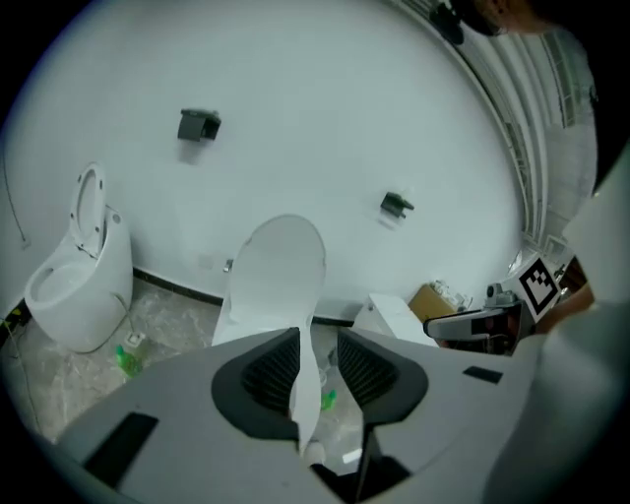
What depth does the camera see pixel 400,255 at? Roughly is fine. 1.04 m.
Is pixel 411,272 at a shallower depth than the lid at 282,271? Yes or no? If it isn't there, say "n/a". No.
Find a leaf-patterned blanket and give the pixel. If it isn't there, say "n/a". n/a
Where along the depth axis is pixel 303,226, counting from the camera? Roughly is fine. 0.53 m.
